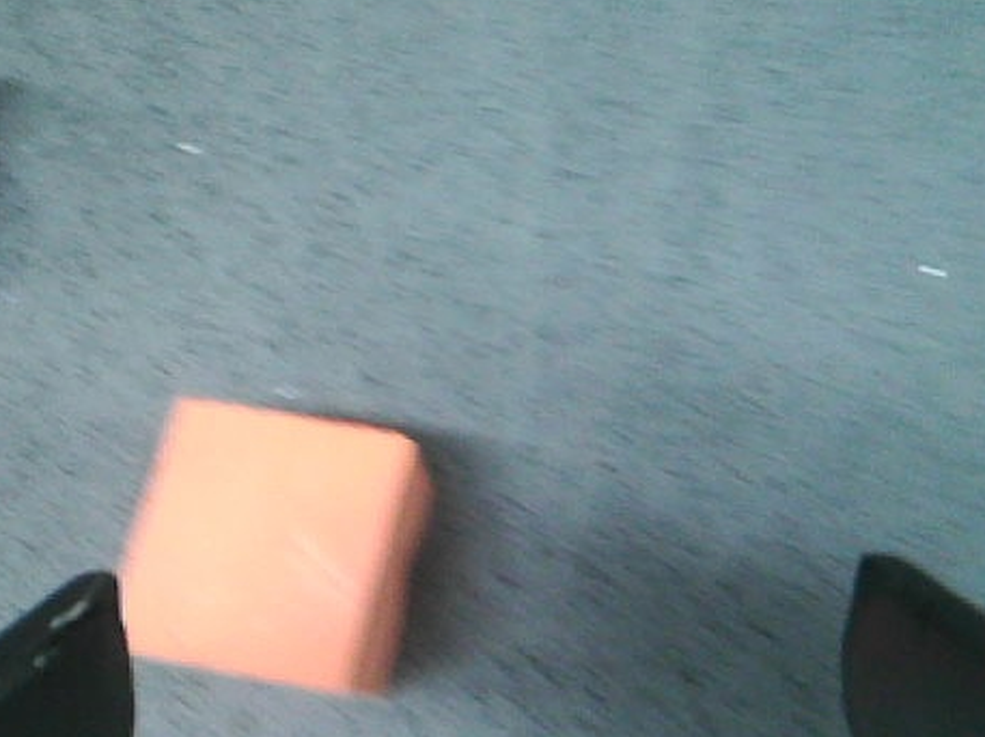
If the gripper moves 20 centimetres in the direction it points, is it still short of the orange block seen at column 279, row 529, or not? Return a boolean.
false
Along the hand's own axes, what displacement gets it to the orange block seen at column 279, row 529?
Move 5.3 centimetres left, 5.7 centimetres down and 12.4 centimetres forward.
